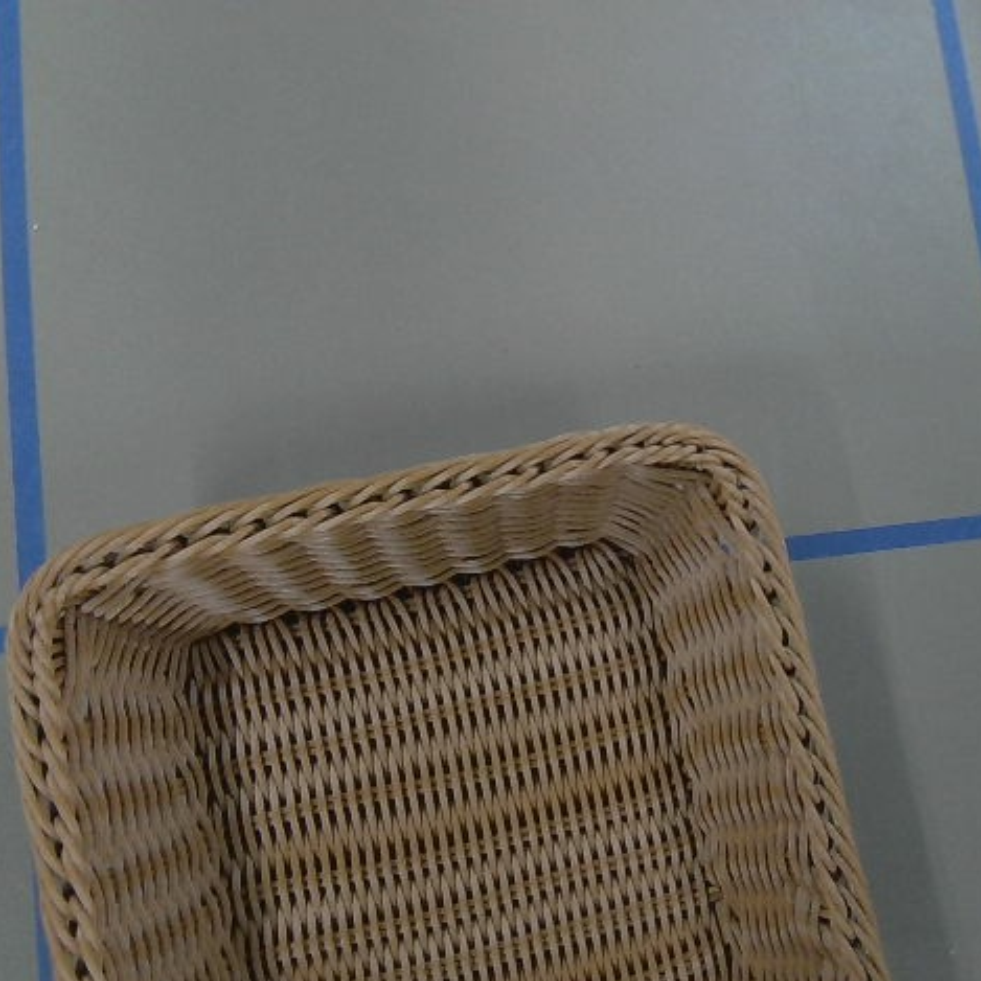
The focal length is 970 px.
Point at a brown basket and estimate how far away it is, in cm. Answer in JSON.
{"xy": [463, 731], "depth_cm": 36.2}
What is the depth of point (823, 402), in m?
0.411
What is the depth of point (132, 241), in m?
0.388
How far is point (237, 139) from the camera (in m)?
0.399
